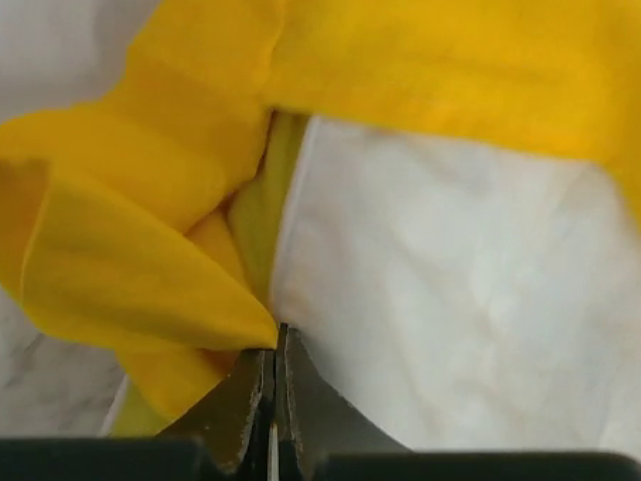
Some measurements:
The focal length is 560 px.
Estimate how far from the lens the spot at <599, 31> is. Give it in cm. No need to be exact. 20
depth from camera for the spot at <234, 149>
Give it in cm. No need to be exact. 16
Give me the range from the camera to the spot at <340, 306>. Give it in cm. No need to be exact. 18
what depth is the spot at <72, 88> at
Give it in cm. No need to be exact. 16
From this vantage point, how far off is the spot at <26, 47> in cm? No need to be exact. 16
